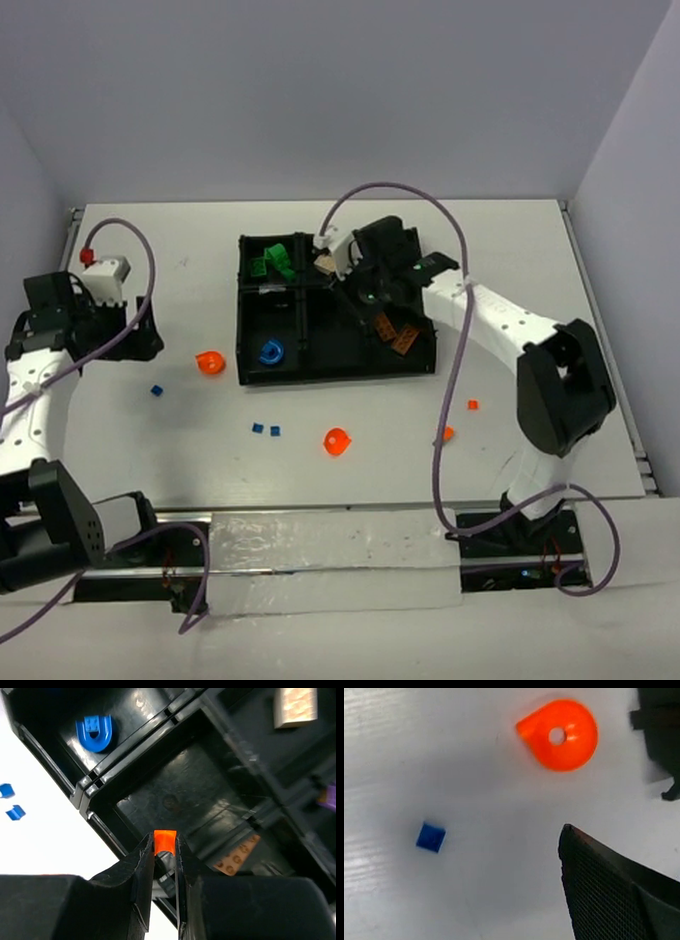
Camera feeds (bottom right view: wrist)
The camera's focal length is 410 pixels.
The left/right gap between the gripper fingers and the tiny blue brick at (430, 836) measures 14mm left.
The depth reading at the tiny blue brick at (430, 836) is 274mm.
